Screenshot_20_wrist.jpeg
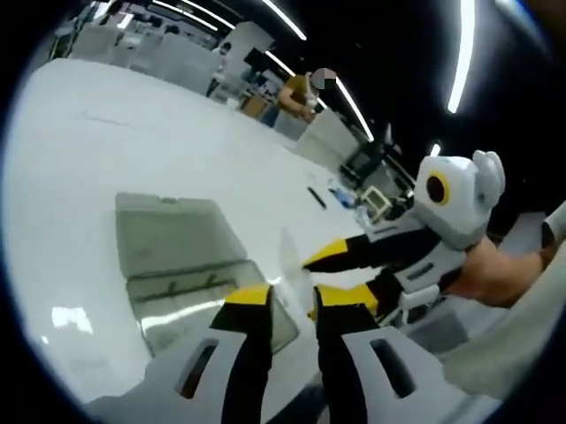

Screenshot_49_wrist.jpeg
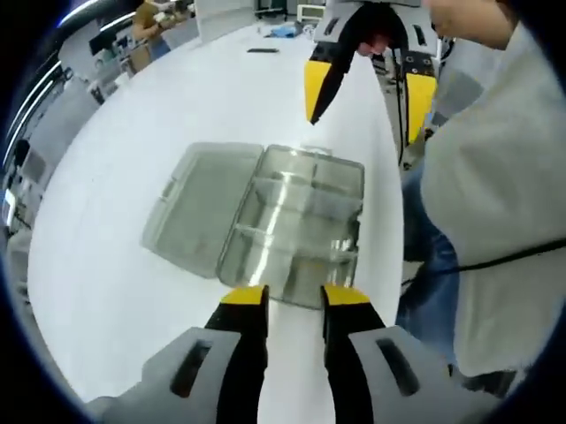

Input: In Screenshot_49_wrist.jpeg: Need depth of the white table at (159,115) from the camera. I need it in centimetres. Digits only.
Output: 32.5
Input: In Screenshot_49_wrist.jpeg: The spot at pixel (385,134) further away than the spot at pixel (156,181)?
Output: yes
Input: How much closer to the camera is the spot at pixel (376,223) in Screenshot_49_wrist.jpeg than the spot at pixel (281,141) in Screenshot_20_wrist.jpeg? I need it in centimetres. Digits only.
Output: 97.0
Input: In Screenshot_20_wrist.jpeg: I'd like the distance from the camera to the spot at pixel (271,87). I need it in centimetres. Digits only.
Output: 360.6
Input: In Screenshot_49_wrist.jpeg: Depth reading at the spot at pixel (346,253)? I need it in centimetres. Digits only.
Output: 15.8
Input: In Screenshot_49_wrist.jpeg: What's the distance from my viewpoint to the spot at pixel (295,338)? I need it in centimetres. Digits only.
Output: 16.2
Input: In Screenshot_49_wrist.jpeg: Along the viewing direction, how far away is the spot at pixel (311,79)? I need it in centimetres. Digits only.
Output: 11.2
